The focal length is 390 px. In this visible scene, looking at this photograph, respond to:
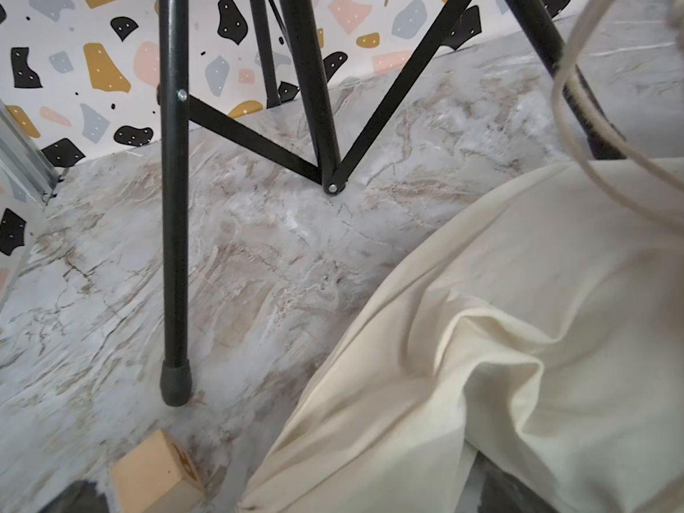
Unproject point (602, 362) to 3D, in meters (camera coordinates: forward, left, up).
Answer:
(0.124, -0.075, -0.030)

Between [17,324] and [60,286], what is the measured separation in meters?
0.041

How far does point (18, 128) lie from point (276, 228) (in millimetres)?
358

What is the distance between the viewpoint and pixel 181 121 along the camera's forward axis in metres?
0.173

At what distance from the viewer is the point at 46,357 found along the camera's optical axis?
0.825ft

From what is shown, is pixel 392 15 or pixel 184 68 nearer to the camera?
pixel 184 68

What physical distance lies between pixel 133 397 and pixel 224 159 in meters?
0.229

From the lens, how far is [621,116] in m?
0.328

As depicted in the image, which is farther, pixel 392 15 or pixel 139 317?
pixel 392 15

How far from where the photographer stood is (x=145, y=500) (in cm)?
15.8

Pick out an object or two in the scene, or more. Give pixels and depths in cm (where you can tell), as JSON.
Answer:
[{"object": "bag cloth", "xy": [557, 335]}, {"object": "wooden cube", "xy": [156, 489], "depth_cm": 16.1}]

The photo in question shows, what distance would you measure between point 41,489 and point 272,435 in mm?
137

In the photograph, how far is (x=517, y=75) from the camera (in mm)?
388

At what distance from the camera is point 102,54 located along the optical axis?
15.32 inches

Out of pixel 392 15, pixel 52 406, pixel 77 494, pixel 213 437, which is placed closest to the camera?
pixel 77 494

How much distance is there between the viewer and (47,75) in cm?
38.8

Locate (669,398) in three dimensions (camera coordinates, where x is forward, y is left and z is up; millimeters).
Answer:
(111, -84, -35)

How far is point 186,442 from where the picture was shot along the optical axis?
7.97 inches
